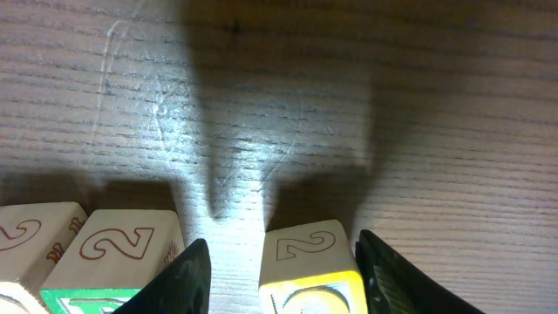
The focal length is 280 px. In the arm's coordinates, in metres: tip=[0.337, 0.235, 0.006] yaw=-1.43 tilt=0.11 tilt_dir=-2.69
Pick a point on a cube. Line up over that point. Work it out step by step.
Cube: at (310, 278)
Going straight down, the gripper lands at: (275, 259)
Error right in the image ≈ 0.011 m
Error up in the image ≈ 0.000 m
Image right, in the arm's axes = (cos(yaw), sin(yaw)) = (cos(-1.43), sin(-1.43)) = (0.140, -0.990)
Image up, in the arm's axes = (-sin(yaw), cos(yaw)) = (0.990, 0.140)
Move = error right × image right + error up × image up = 0.011 × (0.140, -0.990) + 0.000 × (0.990, 0.140) = (0.002, -0.011) m
Goal = tip + move = (0.337, 0.235) + (0.002, -0.011) = (0.339, 0.224) m
Distance to move = √(0.002² + (-0.011)²) = 0.011 m
Already lined up (within 0.02 m)? 0.011 < 0.02, so yes
